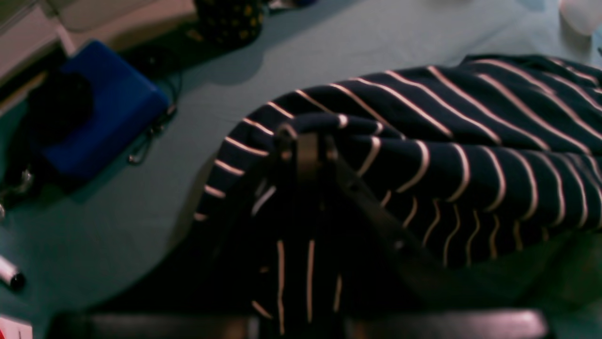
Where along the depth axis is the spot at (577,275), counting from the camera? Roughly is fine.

26 centimeters

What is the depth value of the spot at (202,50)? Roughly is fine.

31 centimeters

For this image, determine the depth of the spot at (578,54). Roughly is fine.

35 centimeters

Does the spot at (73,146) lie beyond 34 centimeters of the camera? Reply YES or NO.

NO

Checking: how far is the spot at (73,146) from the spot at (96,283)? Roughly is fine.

13 centimeters

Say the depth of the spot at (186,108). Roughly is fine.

29 centimeters

